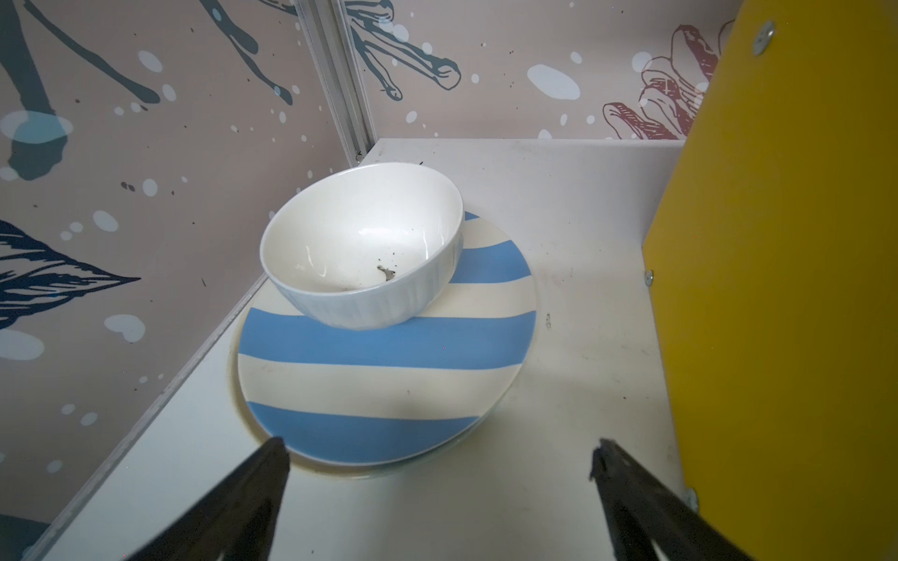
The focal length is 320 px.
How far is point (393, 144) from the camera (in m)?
0.427
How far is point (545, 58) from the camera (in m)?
0.367
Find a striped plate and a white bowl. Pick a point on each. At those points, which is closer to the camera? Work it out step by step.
Striped plate: at (363, 398), depth ≈ 18.2 cm
White bowl: at (375, 220), depth ≈ 23.7 cm
Depths: 18.2 < 23.7
Closer to the camera: striped plate
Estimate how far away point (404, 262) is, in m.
0.238
